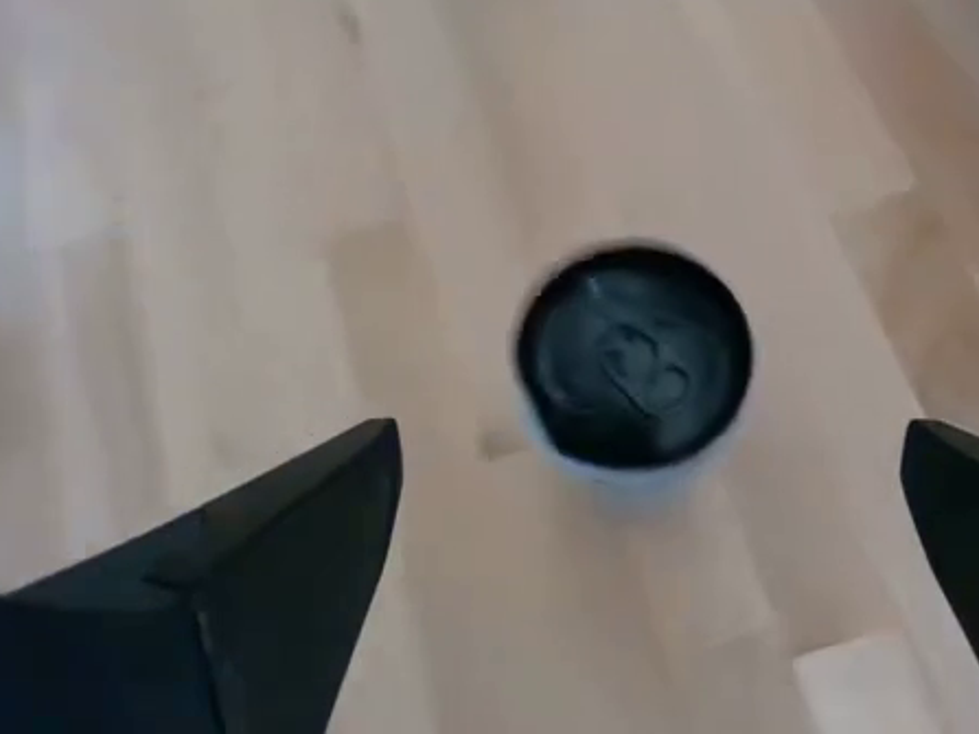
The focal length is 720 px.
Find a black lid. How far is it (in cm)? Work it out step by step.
Location: (634, 349)
Edges: (531, 399), (743, 315)
Apparent span = sqrt((743 - 531)**2 + (399 - 315)**2) = 228 px
True span ~ 5.2 cm
Depth = focal length * true span / apparent span = 720 * 5.2 / 228 = 16.4 cm
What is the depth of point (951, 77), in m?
0.35
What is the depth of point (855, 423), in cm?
30.7
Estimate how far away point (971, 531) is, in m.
0.09
